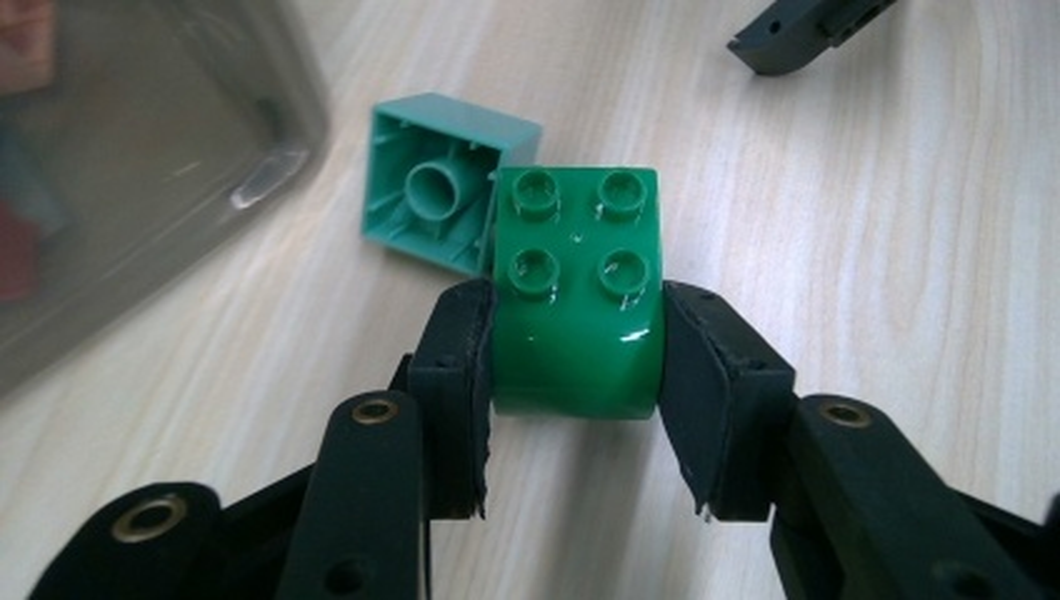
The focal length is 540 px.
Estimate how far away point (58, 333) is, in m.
0.13
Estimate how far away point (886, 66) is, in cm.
15.6
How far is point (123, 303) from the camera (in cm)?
13.4
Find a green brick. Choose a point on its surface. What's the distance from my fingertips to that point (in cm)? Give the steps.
Where the fingertips would meet: at (576, 336), depth ≈ 11.4 cm
Green brick: at (578, 333), depth ≈ 9.0 cm
Ahead = object depth − fingertip depth = 9.0 − 11.4 = -2.4 cm
Right of the fingertips ≈ -0.1 cm
Down from the fingertips ≈ -0.2 cm
Total distance = √(ahead² + right² + down²) = √((-2.4)² + (-0.1)² + (-0.2)²) = 2.4 cm
